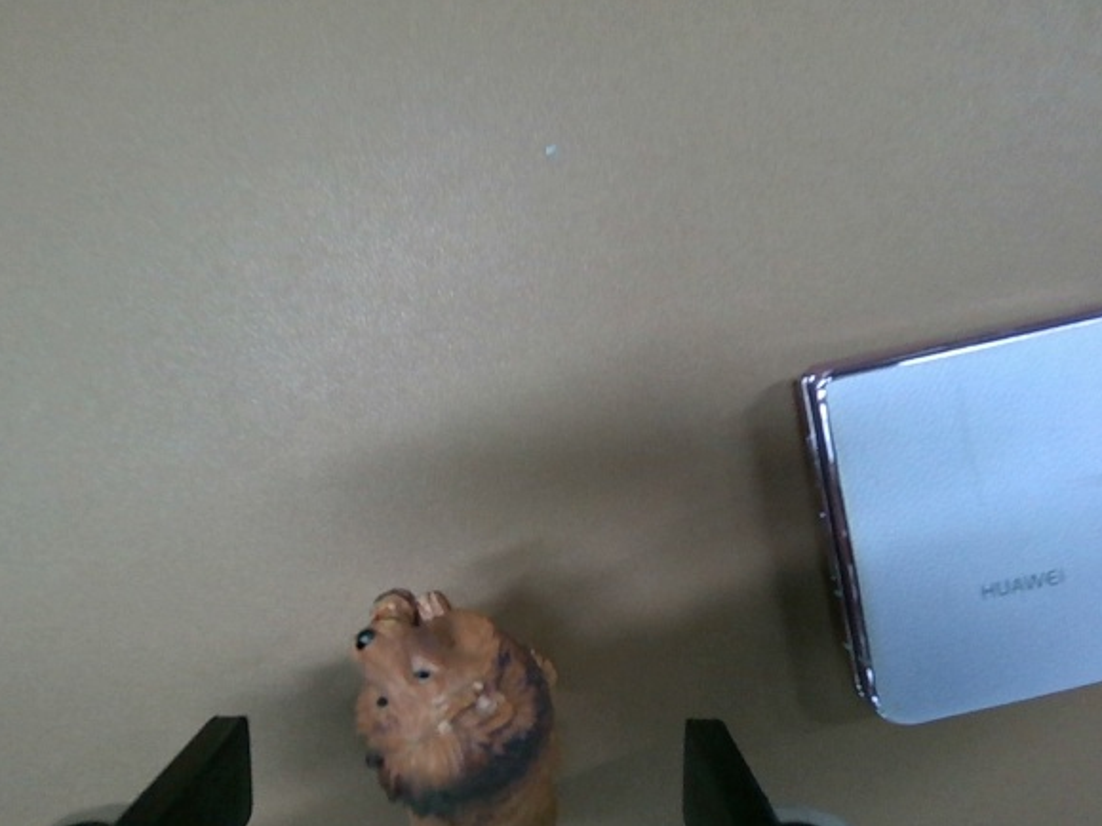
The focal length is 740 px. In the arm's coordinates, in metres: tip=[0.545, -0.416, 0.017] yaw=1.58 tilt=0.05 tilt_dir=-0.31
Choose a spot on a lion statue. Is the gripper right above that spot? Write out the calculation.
Lion statue: pixel (457, 724)
Going straight down, the gripper lands at: (469, 736)
Error right in the image ~ 0.002 m
Error up in the image ~ 0.022 m
Image right, in the arm's axes = (cos(yaw), sin(yaw)) = (cos(1.58), sin(1.58)) = (-0.009, 1.000)
Image up, in the arm's axes = (-sin(yaw), cos(yaw)) = (-1.000, -0.009)
Move = error right * image right + error up * image up = 0.002 * (-0.009, 1.000) + 0.022 * (-1.000, -0.009) = (-0.022, 0.002) m
Goal = tip + move = (0.545, -0.416) + (-0.022, 0.002) = (0.523, -0.414) m
Length of the move = sqrt((-0.022)**2 + 0.002**2) = 0.022 m
Lined up (within 0.02 m)? 0.022 >= 0.02, so no
